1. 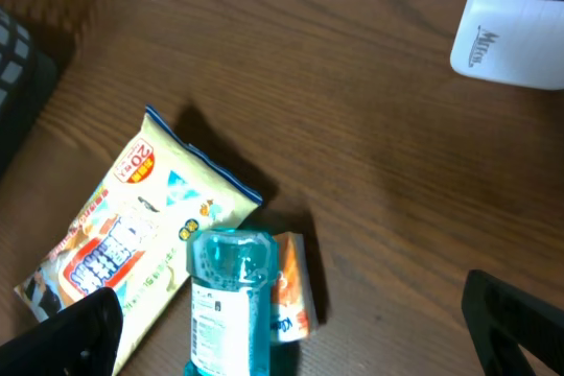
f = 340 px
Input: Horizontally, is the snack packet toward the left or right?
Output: left
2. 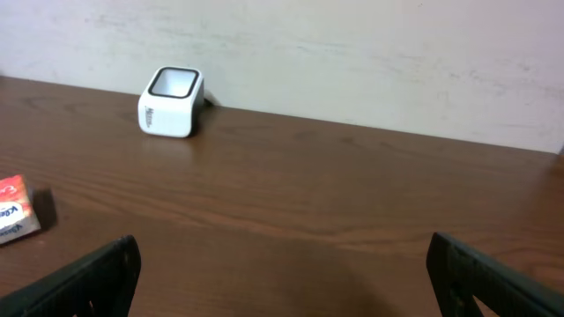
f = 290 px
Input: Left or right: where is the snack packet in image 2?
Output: left
